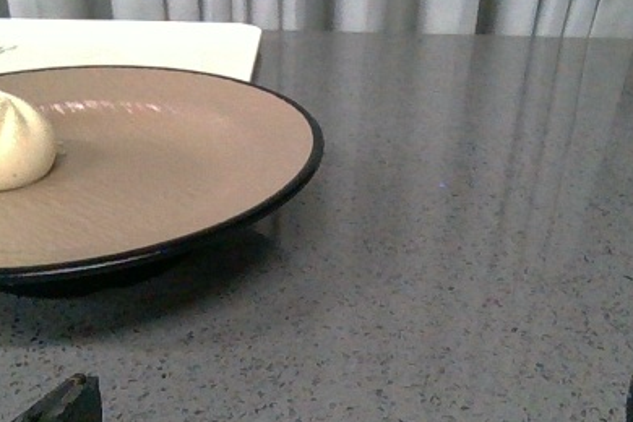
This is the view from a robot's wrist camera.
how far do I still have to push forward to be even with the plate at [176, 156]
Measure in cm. Close to 23.6 cm.
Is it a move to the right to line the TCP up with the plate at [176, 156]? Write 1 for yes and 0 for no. 0
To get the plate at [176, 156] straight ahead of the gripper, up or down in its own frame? The gripper should go down.
